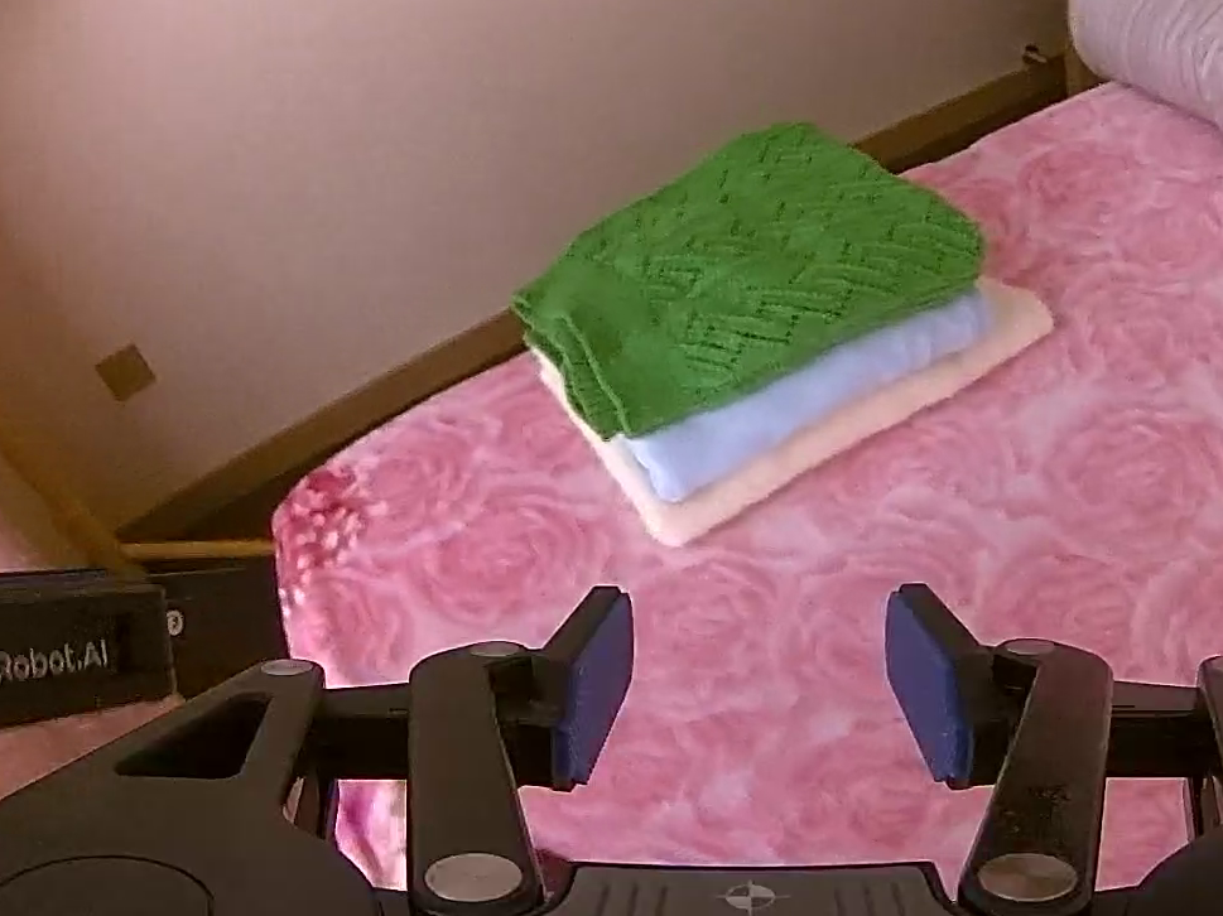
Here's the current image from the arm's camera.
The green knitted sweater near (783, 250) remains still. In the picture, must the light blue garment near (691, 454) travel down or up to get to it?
Up

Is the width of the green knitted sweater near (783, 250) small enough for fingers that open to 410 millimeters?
Yes

